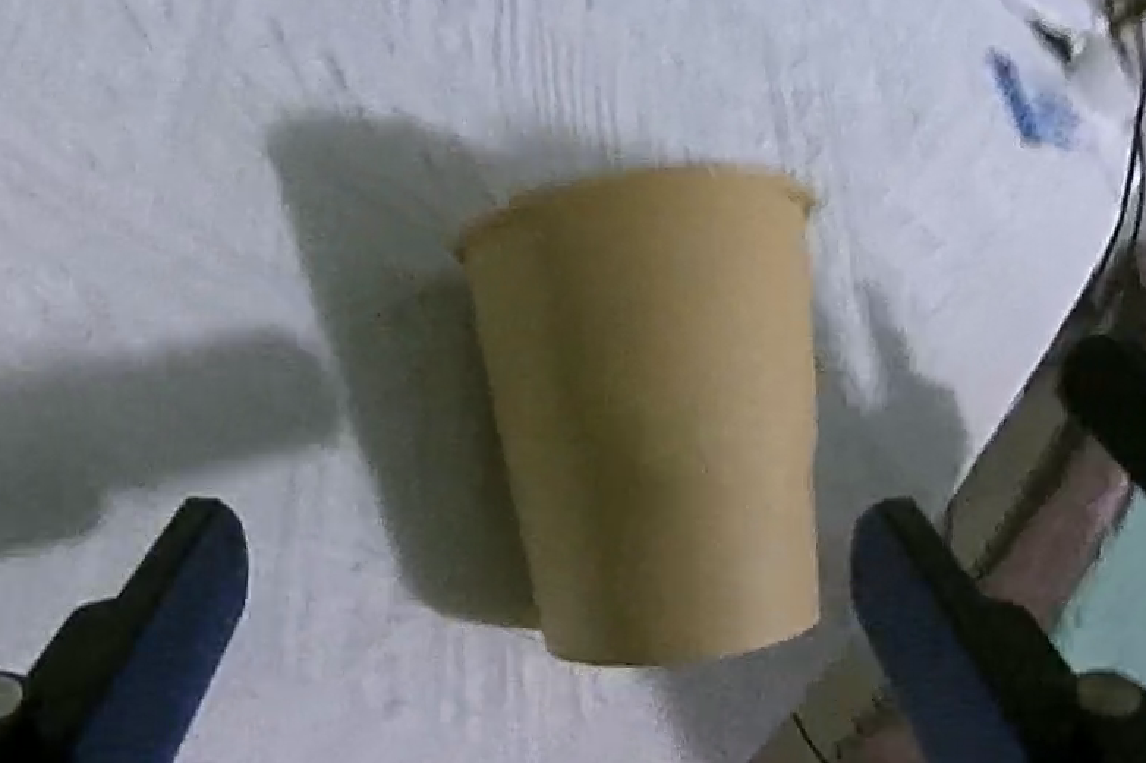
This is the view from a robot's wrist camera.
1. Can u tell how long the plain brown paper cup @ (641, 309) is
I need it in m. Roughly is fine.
0.08 m, roughly.
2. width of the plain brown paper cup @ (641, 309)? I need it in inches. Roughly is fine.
Best guess: 2 in.
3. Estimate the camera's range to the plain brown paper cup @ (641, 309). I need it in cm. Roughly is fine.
Approximately 15 cm.
